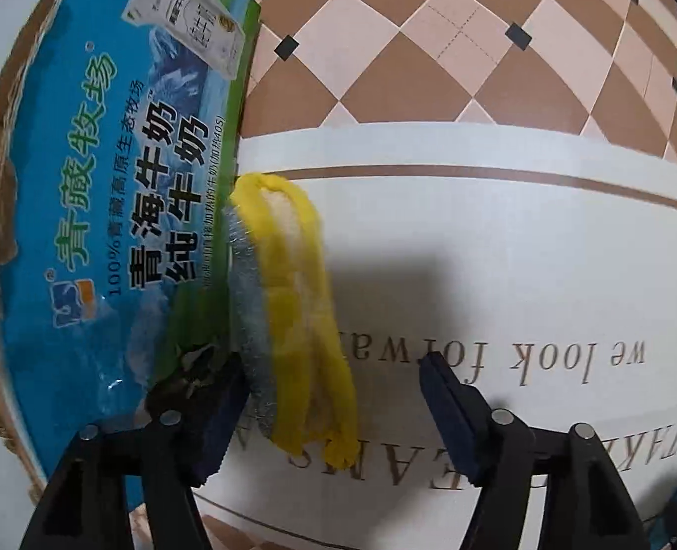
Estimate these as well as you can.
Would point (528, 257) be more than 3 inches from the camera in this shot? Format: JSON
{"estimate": true}

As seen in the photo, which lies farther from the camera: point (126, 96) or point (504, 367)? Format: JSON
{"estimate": "point (504, 367)"}

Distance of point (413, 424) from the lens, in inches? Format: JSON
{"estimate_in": 4.5}

